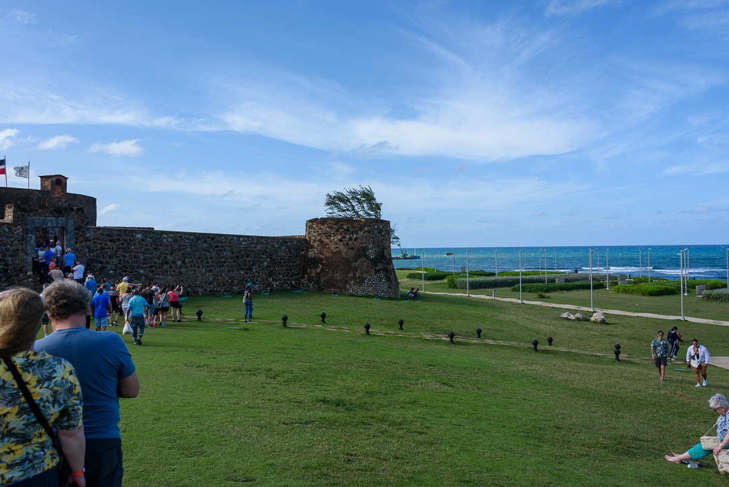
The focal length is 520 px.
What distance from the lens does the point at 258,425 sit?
6714 millimetres

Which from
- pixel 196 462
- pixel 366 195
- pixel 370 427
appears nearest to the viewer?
pixel 196 462

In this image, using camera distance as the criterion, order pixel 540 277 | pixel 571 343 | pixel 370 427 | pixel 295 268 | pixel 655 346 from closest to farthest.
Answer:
pixel 370 427, pixel 655 346, pixel 571 343, pixel 295 268, pixel 540 277

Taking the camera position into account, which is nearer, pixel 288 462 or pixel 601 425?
pixel 288 462

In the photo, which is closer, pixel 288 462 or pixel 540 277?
pixel 288 462

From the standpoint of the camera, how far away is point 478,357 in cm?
1445

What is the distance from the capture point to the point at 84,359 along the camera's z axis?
126 inches

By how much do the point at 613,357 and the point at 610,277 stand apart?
45155mm

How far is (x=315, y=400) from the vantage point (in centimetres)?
818

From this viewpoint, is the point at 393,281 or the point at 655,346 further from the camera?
the point at 393,281

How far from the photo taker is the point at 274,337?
13961 mm

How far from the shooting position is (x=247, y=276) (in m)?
24.1

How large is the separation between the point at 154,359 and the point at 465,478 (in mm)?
6823

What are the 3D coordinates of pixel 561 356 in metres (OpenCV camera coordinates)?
(6.32, 3.61, 16.53)

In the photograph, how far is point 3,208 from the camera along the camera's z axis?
20467mm

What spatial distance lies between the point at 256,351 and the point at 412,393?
417 centimetres

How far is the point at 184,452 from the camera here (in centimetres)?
564

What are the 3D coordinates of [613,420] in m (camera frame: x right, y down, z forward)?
(4.65, 3.30, 9.61)

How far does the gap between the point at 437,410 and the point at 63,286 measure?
6.52 m

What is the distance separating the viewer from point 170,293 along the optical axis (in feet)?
51.0

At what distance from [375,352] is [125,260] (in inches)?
461

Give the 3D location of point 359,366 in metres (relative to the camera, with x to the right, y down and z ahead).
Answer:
(-0.12, 2.64, 11.05)

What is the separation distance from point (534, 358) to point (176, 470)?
1248 centimetres
